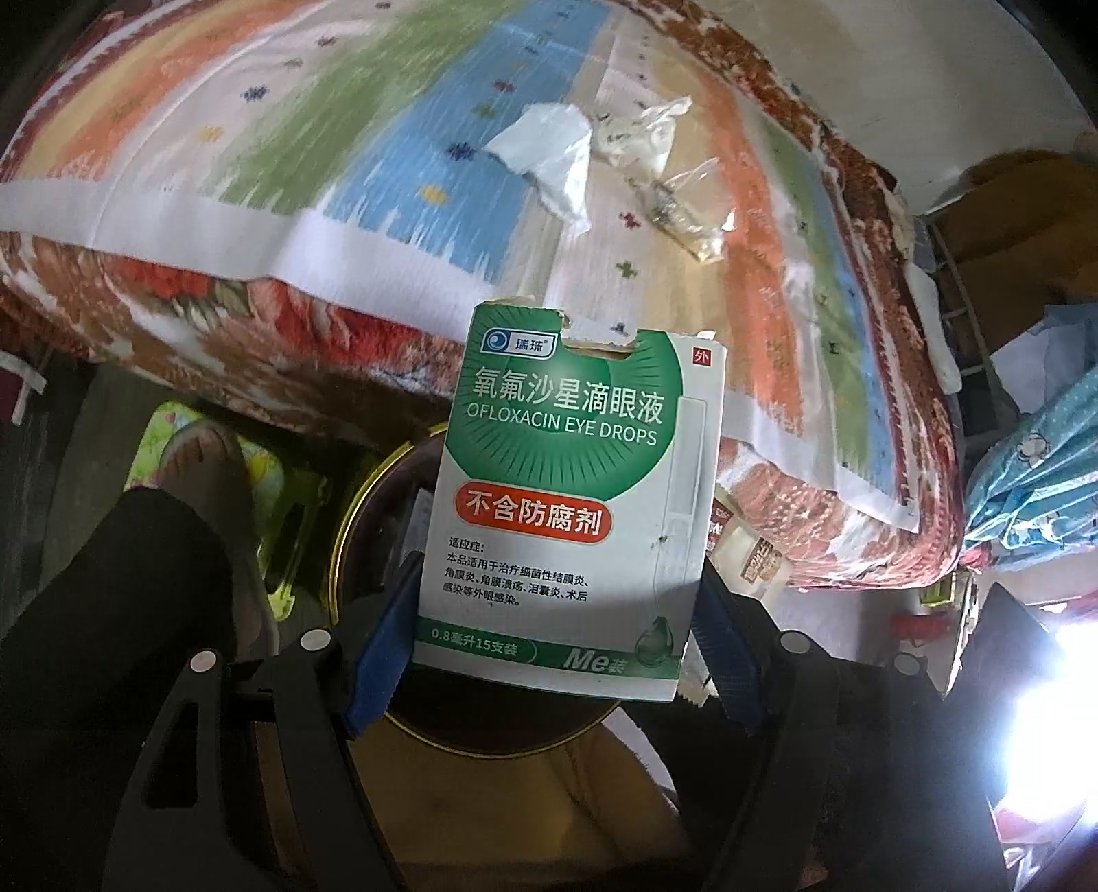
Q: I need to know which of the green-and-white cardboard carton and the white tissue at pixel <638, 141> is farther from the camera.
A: the white tissue
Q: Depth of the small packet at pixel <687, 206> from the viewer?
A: 29.3 centimetres
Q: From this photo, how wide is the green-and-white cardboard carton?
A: 6.8 centimetres
